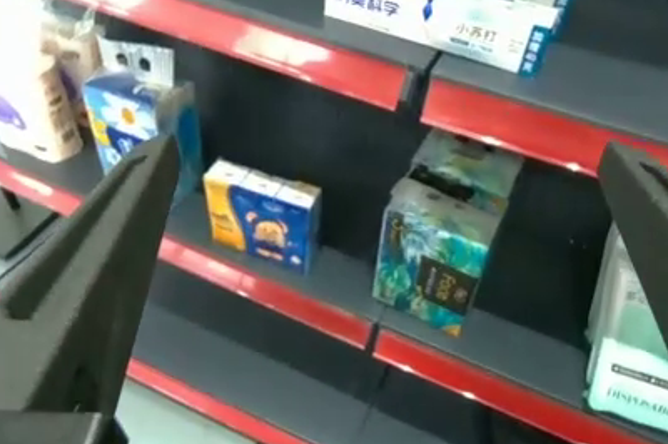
the teal box at pixel [440, 231] - width: 13 centimetres
farther from lens, the teal box at pixel [440, 231] or the toothpaste box at pixel [483, 24]: the teal box
3D dist the teal box at pixel [440, 231] to the toothpaste box at pixel [483, 24]: 25 centimetres
